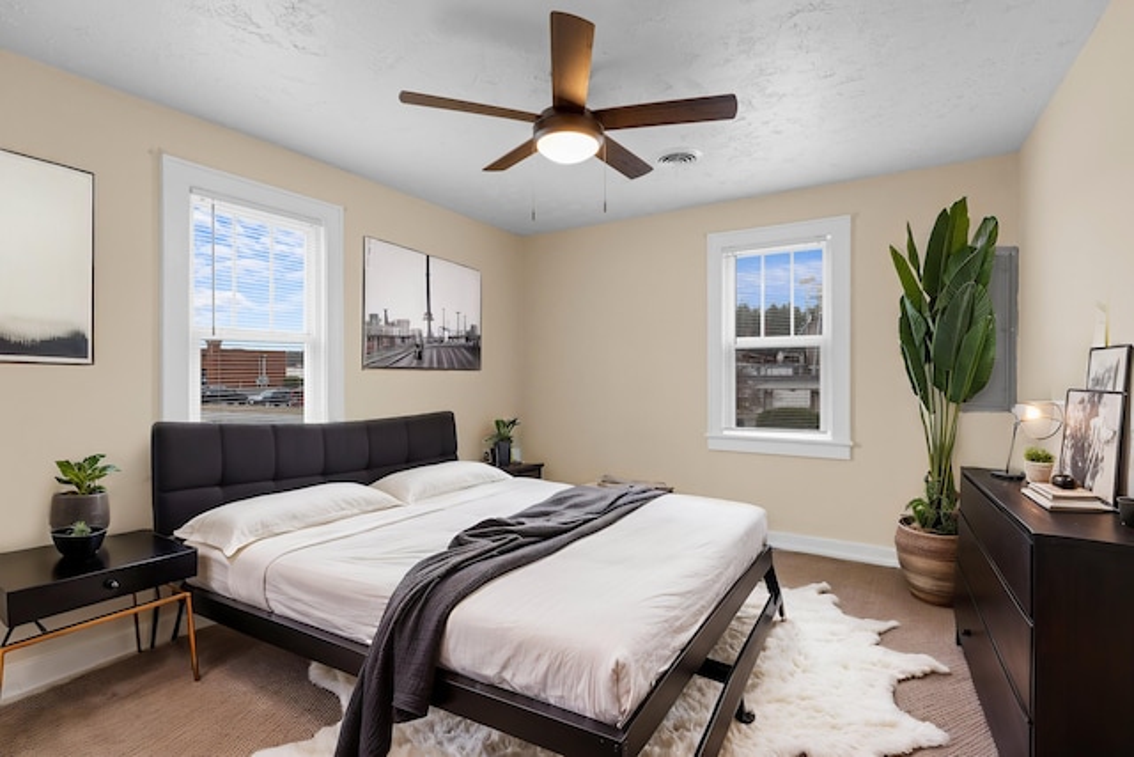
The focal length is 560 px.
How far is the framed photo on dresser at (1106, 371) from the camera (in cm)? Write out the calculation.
Endpoints: (1087, 368), (1131, 368)
True size ~ 16.7 cm
Size in the image = 1131 - 1087 = 44 px
Depth = focal length * true size / size in the image = 560 * 16.7 / 44 = 212.5 cm
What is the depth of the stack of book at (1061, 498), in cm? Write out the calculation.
Endpoints: (1021, 492), (1113, 507)
True size ~ 32.7 cm
Size in the image = sqrt((1113 - 1021)**2 + (507 - 492)**2) = 93 px
Depth = focal length * true size / size in the image = 560 * 32.7 / 93 = 196.9 cm
